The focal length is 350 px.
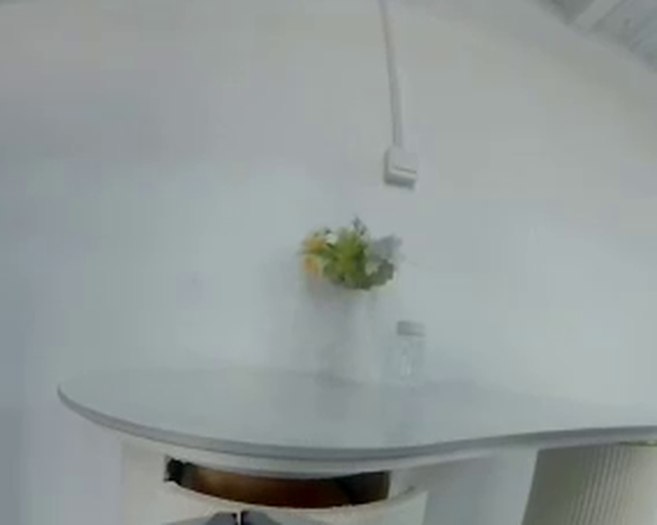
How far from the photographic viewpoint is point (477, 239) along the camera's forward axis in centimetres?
104.9

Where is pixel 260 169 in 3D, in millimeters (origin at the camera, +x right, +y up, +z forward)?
(-177, 254, 944)

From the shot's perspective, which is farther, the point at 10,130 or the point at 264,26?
the point at 264,26

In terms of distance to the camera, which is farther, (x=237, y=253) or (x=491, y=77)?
(x=491, y=77)

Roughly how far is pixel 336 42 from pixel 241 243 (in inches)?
30.37

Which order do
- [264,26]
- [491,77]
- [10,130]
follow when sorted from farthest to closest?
[491,77] → [264,26] → [10,130]

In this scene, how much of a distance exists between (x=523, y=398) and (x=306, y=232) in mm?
782

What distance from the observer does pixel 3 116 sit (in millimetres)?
831

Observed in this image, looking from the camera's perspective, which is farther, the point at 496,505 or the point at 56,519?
the point at 496,505

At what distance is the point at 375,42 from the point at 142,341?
120.0cm

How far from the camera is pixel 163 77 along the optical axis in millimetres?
967

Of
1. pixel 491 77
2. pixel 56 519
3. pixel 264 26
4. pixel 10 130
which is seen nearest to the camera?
pixel 56 519

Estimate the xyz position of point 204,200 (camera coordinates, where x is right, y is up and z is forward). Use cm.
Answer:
(-31.6, 17.2, 88.9)

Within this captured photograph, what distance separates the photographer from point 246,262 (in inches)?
34.20

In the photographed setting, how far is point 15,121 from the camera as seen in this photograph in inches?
32.87

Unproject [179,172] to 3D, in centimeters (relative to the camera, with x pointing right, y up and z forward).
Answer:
(-38.9, 25.7, 89.5)

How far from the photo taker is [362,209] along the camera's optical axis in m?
0.979

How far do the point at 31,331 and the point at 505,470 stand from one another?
138.5cm

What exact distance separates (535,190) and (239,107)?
0.971 m

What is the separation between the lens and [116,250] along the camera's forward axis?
2.635 feet

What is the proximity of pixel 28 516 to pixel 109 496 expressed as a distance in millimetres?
282

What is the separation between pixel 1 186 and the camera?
0.775 meters

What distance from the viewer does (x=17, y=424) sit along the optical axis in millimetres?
620
